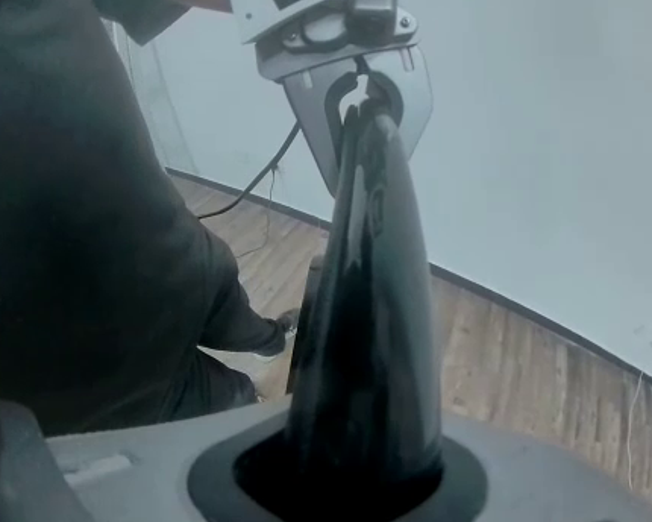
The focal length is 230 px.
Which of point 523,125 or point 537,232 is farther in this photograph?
point 537,232

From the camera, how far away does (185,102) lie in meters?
1.194

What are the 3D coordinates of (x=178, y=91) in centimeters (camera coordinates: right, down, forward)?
(-94.7, -107.9, 115.4)

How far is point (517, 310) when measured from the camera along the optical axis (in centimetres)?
99.1

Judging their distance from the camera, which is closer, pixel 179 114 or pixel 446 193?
pixel 446 193

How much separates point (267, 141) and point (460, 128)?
3.076 feet

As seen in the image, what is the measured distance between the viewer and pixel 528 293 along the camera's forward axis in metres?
0.902

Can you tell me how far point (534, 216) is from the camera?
0.687m

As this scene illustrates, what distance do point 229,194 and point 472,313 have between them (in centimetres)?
176.3

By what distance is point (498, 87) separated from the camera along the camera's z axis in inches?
20.20

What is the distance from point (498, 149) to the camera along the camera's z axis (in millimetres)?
638

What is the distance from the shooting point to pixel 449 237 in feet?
3.209

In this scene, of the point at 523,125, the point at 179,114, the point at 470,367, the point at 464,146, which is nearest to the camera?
the point at 523,125

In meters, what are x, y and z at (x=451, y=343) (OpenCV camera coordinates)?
(0.594, 0.391, 0.952)

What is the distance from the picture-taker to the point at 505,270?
911 millimetres

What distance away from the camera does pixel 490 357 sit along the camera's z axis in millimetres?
887

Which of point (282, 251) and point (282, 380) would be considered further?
point (282, 251)

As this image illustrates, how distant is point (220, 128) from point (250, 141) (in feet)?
0.800

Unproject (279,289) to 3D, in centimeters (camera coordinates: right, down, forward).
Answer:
(-24.5, 14.6, 118.8)

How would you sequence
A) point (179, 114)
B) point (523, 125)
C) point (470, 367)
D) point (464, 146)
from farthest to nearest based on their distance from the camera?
point (179, 114), point (470, 367), point (464, 146), point (523, 125)

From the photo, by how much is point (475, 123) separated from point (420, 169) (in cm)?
27.0

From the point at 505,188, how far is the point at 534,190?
0.110 metres

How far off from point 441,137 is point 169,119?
1751 mm
